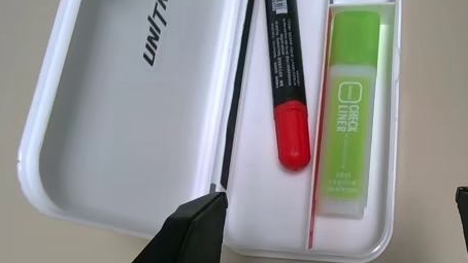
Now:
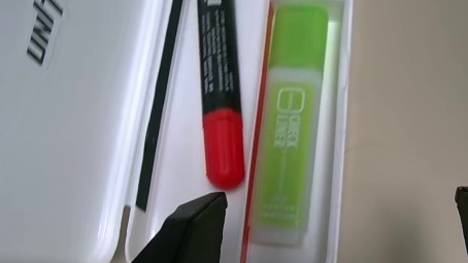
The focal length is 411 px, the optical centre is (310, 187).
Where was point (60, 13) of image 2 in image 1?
[164, 24]
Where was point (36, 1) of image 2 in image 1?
[149, 16]
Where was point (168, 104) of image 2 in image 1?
[243, 99]
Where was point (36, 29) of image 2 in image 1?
[149, 37]
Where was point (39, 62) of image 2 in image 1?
[151, 63]
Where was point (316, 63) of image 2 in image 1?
[371, 60]
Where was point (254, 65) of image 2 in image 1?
[315, 64]
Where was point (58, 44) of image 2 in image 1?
[163, 49]
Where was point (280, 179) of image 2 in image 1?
[343, 159]
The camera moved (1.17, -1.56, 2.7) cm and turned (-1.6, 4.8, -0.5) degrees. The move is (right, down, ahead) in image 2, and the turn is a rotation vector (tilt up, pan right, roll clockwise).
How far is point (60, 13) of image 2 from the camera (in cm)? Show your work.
Same point in image 1: (164, 24)
Lens distortion: small
Corrected for the turn = (164, 24) rotated by (1.6, -4.8, 0.5) degrees = (123, 3)
Parallax in x = 123 - 60 = 63 px
Pixels from centre = 123 - 310 = -187 px
Depth = (focal length * move right - pixels from centre * move ahead) / parallax = (411 * 1.17 - (-187) * 2.7) / 63 = (480.87 - (-504.9)) / 63 = 985.77 / 63 = 15.6 cm
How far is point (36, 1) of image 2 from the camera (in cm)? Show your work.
Same point in image 1: (149, 16)
Lens distortion: small
Corrected for the turn = (149, 16) rotated by (1.6, -4.8, 0.5) degrees = (107, -6)
Parallax in x = 107 - 36 = 71 px
Pixels from centre = 107 - 310 = -203 px
Depth = (focal length * move right - pixels from centre * move ahead) / parallax = (411 * 1.17 - (-203) * 2.7) / 71 = (480.87 - (-548.1)) / 71 = 1028.97 / 71 = 14.5 cm
